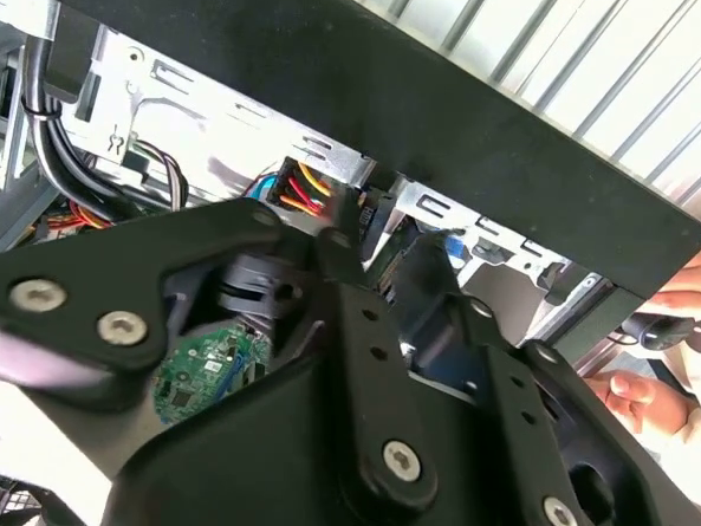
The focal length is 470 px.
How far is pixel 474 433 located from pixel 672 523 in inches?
1.34

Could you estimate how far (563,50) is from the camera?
30.5 centimetres

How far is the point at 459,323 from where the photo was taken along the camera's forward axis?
0.12 m

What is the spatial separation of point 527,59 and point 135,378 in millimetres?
321

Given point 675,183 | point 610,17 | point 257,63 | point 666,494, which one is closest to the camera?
point 666,494

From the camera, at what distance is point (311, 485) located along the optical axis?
0.203 feet

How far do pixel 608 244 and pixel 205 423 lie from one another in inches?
6.33

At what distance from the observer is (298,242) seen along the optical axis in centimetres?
11.3

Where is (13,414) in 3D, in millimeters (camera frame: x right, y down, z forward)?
(-46, 21, 63)

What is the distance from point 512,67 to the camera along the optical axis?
1.017ft

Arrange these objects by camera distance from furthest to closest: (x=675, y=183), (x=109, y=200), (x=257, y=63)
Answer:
(x=675, y=183), (x=109, y=200), (x=257, y=63)

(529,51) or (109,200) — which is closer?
(109,200)

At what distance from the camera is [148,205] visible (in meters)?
0.33

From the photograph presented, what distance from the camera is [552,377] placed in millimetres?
107

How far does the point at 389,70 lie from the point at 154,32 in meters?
0.06

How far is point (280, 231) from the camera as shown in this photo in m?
0.11

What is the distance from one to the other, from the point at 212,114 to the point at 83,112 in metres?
0.14

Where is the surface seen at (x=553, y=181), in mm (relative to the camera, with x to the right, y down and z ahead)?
(67, -27, 155)

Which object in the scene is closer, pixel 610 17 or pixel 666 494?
pixel 666 494

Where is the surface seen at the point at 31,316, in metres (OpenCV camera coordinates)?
(-0.043, 0.007, 0.062)

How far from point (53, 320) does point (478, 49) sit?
1.004ft

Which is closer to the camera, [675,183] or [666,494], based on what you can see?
[666,494]

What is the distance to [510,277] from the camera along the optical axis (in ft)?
0.82
